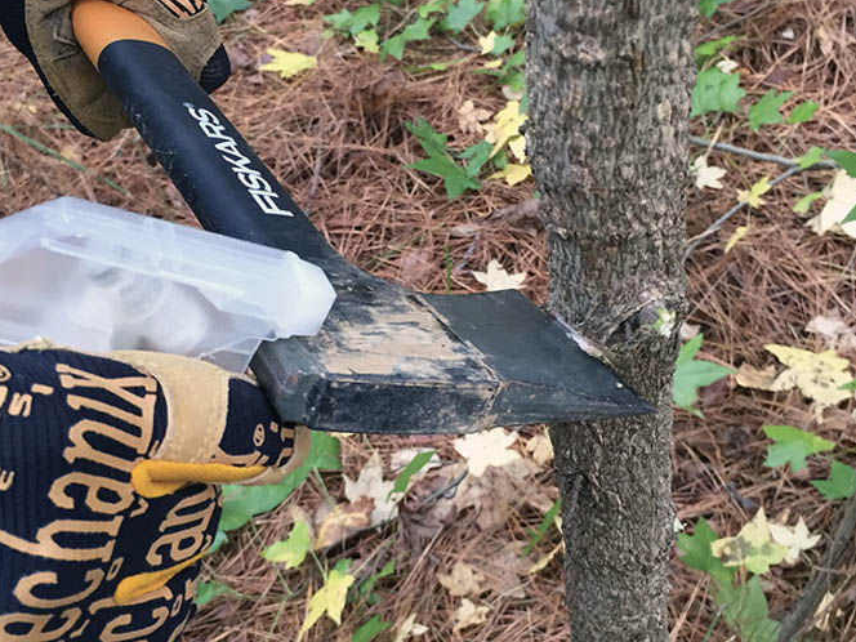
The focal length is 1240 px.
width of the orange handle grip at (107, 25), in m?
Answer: approx. 0.034 meters
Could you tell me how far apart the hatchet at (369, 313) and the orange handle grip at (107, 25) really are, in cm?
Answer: approx. 25.5 centimeters
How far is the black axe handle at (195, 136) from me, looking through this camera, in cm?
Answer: approx. 56.0 centimeters
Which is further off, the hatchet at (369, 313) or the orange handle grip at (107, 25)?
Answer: the orange handle grip
